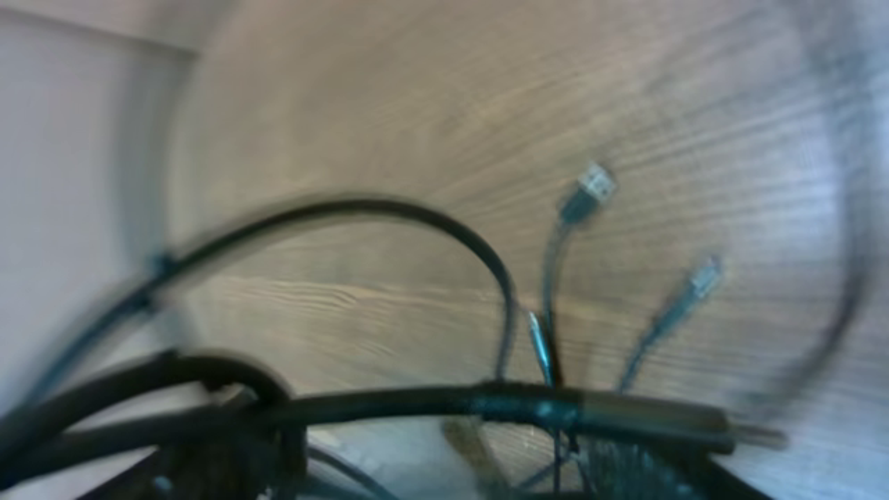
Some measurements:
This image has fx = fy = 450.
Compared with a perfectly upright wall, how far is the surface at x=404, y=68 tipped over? 90 deg
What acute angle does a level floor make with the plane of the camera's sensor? 48 deg
